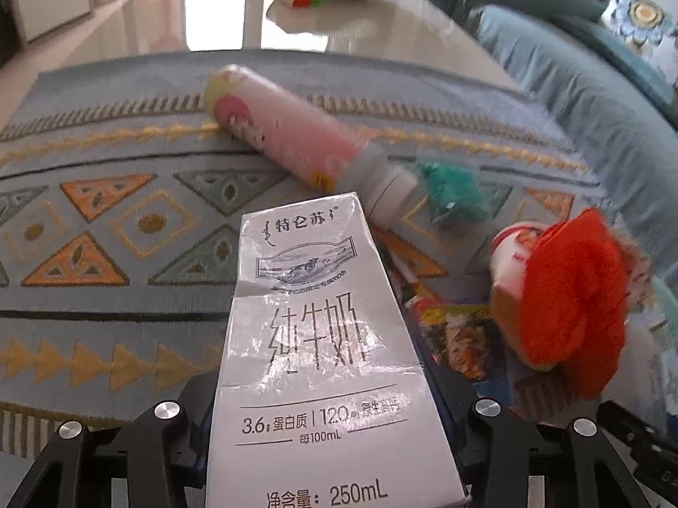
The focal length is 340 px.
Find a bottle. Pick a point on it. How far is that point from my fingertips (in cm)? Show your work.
Where the fingertips would meet: pixel (328, 347), depth ≈ 13.1 cm
Bottle: pixel (324, 153), depth ≈ 20.5 cm
Ahead = object depth - fingertip depth = 20.5 - 13.1 = 7.4 cm
Right of the fingertips ≈ -0.3 cm
Down from the fingertips ≈ -9.8 cm
Total distance = sqrt(ahead^2 + right^2 + down^2) = sqrt(7.4^2 + (-0.3)^2 + (-9.8)^2) = 12.3 cm
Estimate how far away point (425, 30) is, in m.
0.498
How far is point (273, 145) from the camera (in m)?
0.218
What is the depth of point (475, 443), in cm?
6.5
